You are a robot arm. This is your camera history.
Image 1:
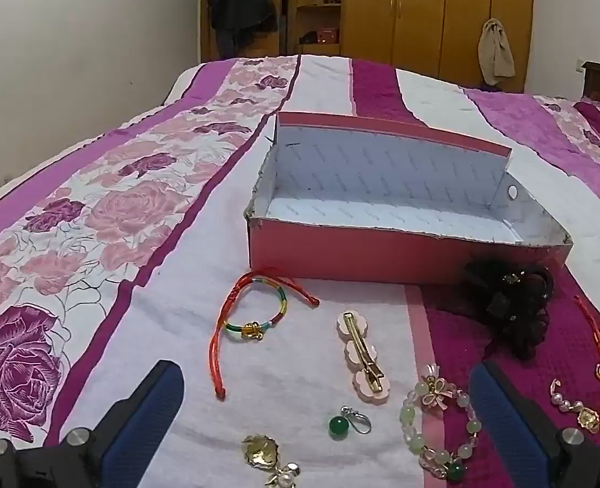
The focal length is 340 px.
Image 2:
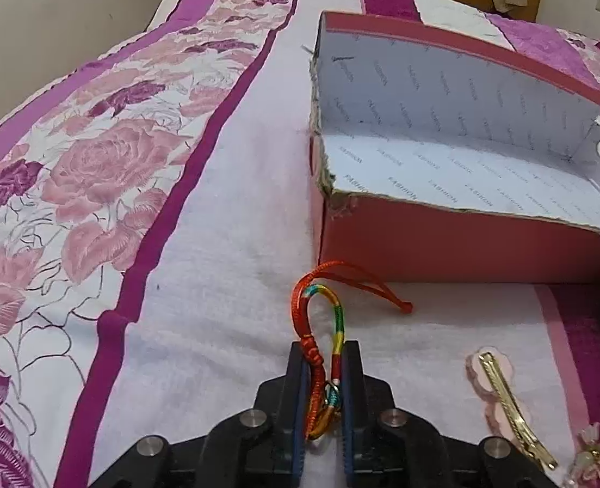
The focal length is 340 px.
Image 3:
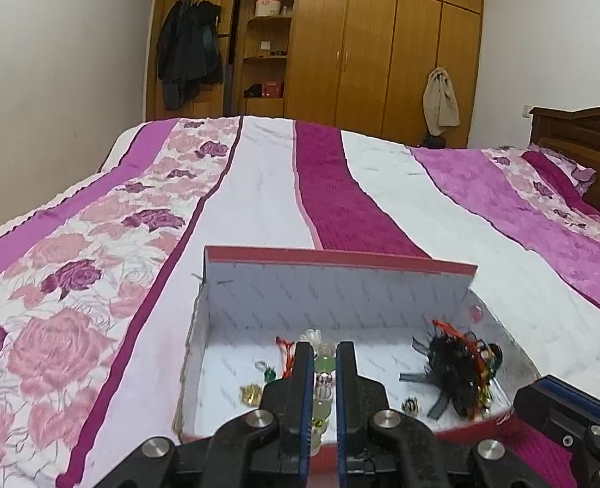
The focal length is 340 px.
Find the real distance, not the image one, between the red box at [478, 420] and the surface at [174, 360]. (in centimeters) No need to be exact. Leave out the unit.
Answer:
24
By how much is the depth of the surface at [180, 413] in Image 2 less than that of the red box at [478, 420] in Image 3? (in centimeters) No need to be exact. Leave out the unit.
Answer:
7
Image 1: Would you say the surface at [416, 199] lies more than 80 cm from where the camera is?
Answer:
no
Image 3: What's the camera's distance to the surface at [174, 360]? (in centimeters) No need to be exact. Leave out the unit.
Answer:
26
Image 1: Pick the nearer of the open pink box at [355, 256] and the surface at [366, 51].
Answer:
open pink box at [355, 256]
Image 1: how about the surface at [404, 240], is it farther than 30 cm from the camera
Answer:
no
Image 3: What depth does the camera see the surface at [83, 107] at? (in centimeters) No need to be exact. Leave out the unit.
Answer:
183
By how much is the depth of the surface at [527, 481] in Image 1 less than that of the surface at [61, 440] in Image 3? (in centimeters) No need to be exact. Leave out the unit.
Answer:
12
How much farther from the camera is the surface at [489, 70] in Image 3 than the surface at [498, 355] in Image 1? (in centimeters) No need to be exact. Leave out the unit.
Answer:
197
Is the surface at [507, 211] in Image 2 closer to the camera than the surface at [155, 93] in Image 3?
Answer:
yes
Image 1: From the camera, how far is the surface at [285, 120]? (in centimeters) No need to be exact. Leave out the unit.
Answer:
33
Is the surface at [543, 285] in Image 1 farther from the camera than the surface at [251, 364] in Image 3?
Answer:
no
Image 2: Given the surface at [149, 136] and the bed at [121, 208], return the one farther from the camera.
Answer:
surface at [149, 136]
